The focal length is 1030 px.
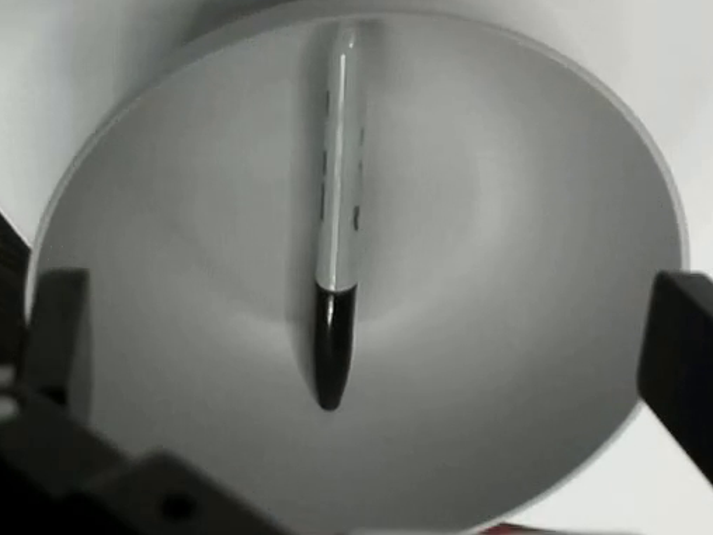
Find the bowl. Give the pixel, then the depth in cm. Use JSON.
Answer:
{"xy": [500, 372], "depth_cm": 34.0}

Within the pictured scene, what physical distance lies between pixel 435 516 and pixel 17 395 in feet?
0.748

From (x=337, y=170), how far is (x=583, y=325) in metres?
0.085

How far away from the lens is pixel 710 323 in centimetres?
15.1

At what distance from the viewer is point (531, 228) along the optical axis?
33.2cm

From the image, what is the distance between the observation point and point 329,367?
346mm

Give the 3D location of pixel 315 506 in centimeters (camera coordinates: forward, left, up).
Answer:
(33.1, 1.4, -7.4)

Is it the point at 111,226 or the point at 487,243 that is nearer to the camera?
the point at 111,226

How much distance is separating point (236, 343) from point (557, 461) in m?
0.104

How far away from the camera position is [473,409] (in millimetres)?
341

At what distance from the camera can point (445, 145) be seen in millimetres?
324

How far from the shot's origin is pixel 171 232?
12.57 inches

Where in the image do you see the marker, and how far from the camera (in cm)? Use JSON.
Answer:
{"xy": [338, 205], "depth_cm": 32.1}

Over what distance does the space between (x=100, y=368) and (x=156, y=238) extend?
0.044 meters

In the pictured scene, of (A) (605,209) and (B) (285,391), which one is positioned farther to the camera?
(B) (285,391)

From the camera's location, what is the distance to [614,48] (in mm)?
319

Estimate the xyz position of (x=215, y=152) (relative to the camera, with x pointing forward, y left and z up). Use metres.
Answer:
(0.313, 0.043, 0.035)

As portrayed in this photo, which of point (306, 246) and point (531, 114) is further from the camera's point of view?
point (306, 246)

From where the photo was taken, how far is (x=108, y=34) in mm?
291
